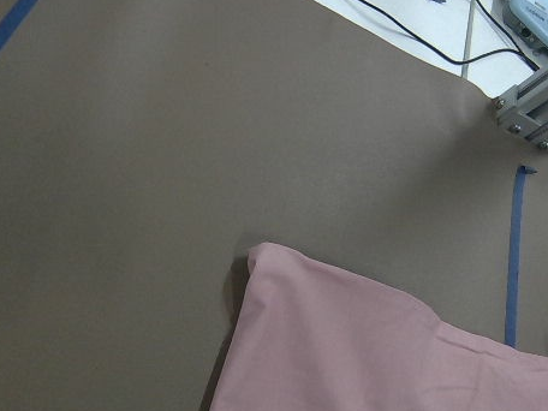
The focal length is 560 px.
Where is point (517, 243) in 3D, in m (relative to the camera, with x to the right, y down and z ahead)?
(0.191, 0.030, 0.442)

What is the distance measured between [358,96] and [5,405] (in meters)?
0.314

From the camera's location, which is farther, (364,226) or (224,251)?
(364,226)

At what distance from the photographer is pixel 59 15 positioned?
35.2 cm

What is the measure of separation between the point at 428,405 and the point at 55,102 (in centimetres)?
29.3

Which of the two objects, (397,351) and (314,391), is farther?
(397,351)

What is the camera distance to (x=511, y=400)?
38.1 centimetres

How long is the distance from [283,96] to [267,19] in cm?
6.8

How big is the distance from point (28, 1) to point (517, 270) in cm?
39.2

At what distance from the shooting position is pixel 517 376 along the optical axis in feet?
1.283

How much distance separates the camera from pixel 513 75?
0.701m

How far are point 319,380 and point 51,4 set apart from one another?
0.286 m

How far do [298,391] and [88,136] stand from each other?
0.192 m

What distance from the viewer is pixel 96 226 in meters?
0.309

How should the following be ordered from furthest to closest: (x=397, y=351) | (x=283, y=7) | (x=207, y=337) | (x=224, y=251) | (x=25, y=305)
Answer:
(x=283, y=7), (x=397, y=351), (x=224, y=251), (x=207, y=337), (x=25, y=305)

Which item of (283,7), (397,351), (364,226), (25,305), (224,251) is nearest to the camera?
(25,305)

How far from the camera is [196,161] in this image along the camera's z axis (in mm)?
352

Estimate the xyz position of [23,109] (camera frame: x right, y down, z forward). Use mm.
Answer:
(-144, -55, 318)

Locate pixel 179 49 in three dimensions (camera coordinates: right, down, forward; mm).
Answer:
(-64, -106, 380)

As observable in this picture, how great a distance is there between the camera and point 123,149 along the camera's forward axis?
1.095 ft

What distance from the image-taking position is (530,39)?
0.737m

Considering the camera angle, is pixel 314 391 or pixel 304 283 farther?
pixel 304 283

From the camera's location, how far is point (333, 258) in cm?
36.6
